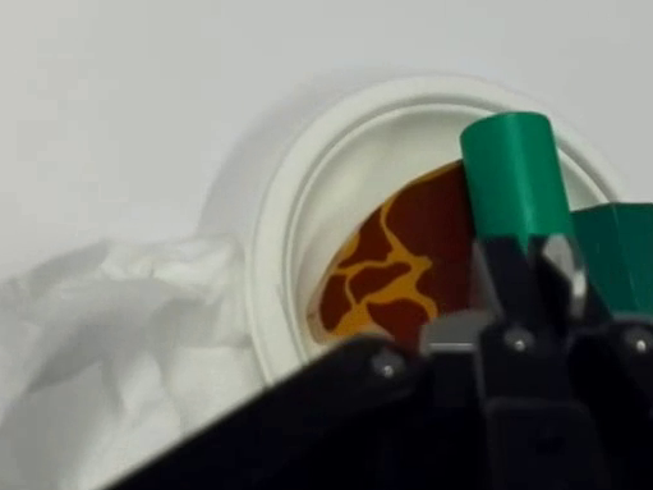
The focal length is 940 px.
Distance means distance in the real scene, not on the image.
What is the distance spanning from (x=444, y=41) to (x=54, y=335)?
201 millimetres

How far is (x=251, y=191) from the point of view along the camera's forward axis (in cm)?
29.1

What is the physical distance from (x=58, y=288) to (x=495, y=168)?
13.9 centimetres

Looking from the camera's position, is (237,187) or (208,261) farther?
(237,187)

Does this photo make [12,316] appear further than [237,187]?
No

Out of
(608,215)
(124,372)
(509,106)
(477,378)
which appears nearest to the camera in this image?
(477,378)

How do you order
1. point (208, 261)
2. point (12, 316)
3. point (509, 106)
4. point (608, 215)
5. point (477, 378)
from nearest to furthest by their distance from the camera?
point (477, 378), point (12, 316), point (208, 261), point (608, 215), point (509, 106)

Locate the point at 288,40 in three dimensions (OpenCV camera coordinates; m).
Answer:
(-0.013, -0.070, 0.316)

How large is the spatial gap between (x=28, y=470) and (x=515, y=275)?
11.4 centimetres

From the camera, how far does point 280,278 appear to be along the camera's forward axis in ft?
0.874

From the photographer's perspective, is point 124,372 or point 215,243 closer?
point 124,372

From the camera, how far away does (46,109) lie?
10.87 inches

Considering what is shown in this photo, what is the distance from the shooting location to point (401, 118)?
0.305 metres

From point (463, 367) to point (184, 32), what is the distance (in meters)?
0.203

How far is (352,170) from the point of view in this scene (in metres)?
0.298

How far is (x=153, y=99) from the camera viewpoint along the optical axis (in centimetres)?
29.0

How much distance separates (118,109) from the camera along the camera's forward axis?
0.933ft

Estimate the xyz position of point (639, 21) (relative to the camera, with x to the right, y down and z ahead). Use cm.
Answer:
(13.1, -9.4, 38.3)

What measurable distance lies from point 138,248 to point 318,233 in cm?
5.9

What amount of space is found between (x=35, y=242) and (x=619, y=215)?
0.568 ft

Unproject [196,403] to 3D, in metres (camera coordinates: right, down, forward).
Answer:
(-0.034, 0.041, 0.247)

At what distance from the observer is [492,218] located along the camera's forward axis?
0.282m

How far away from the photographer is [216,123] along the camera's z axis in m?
0.296
